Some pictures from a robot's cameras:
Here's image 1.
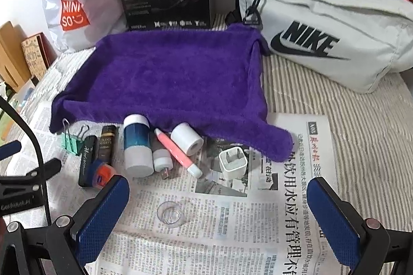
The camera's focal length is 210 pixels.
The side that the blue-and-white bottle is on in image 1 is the left.
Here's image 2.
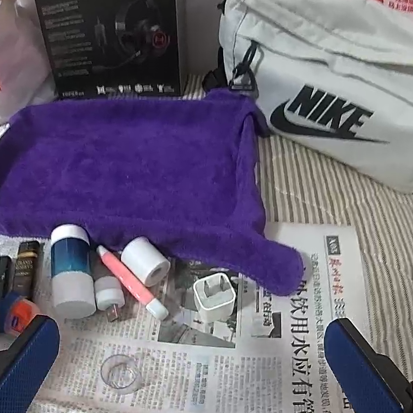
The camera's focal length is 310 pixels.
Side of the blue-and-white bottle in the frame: left.
